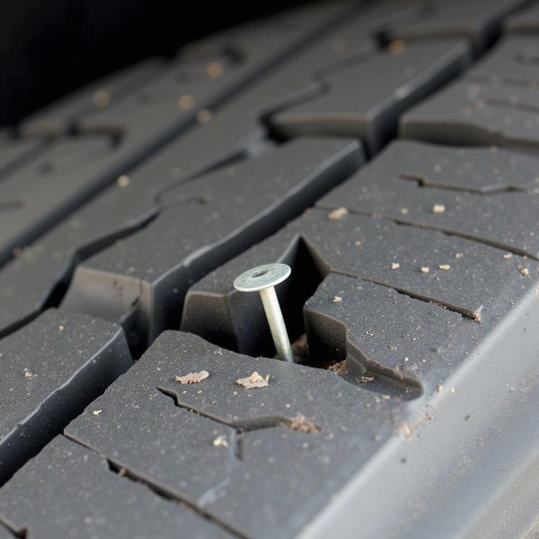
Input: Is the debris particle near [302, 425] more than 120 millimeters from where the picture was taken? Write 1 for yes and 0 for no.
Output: 1
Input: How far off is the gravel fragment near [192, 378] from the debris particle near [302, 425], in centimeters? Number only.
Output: 2.1
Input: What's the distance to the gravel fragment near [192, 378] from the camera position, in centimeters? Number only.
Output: 16.9
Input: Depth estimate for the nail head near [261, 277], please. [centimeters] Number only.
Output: 17.0
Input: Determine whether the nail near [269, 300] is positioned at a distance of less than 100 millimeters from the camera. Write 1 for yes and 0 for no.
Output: 0
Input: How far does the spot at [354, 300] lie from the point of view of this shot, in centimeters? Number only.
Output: 17.7
